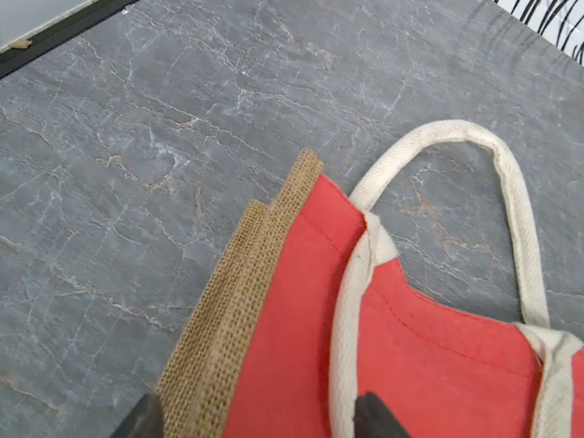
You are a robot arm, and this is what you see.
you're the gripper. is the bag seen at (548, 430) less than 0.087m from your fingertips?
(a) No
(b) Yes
a
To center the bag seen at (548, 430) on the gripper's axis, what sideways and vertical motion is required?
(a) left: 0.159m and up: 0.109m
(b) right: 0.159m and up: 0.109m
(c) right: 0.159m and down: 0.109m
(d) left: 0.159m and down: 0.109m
c
